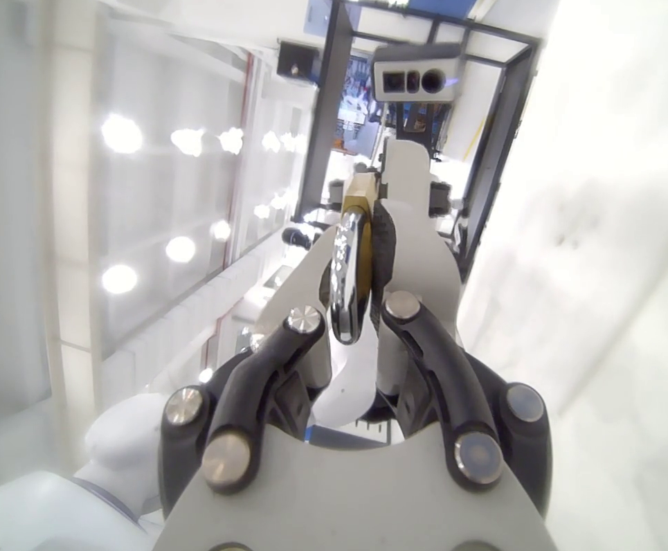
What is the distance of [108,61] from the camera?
8.440 ft

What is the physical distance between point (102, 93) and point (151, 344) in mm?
2674

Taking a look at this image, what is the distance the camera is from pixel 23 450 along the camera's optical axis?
3.316m

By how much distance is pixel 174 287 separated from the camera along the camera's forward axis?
437.4cm

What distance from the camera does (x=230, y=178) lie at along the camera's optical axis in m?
4.656

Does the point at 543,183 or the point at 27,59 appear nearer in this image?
the point at 543,183

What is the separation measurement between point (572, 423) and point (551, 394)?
0.108ft

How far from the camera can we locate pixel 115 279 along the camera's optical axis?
3480mm

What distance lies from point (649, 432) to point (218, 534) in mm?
230

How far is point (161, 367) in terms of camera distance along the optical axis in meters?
4.314

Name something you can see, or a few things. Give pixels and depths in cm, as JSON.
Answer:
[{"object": "silver shackle", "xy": [349, 277], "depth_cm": 10.0}]

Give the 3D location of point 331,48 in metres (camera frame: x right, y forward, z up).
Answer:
(-0.009, 0.928, 0.685)

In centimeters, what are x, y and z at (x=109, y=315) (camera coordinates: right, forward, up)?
(-225.0, 358.5, -39.4)

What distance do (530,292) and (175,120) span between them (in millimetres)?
3976

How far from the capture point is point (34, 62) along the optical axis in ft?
7.235

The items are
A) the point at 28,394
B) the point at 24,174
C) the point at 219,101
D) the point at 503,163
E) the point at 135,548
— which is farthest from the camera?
the point at 219,101

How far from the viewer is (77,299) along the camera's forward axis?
2988 mm

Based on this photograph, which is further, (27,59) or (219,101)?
(219,101)
